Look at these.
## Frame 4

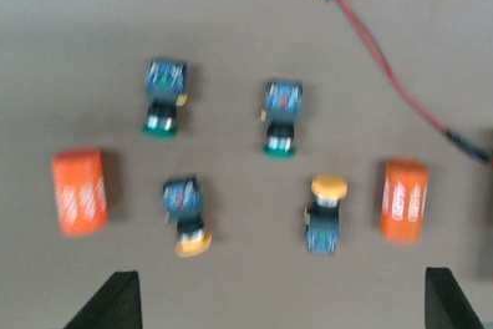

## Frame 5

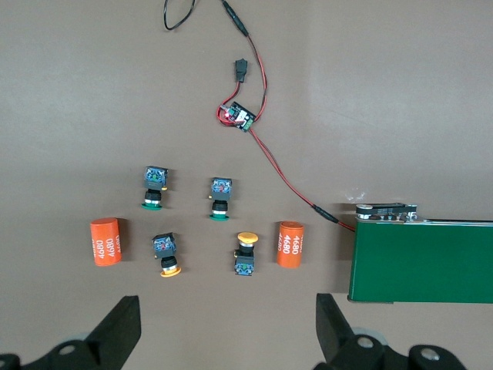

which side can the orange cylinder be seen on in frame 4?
right

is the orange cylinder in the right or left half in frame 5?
left

